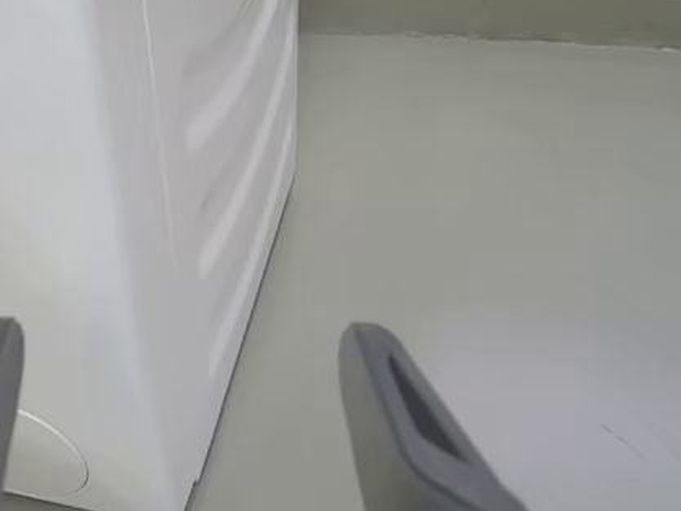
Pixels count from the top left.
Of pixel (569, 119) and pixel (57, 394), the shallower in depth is pixel (57, 394).
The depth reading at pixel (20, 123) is 29.8 cm.
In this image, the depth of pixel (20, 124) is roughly 29.9 cm.
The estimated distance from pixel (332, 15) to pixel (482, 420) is 64.7 cm.
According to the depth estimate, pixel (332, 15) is 108.1 cm from the camera.
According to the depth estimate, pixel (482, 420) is 61.5 cm from the camera.
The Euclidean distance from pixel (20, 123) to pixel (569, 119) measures 75.3 cm.
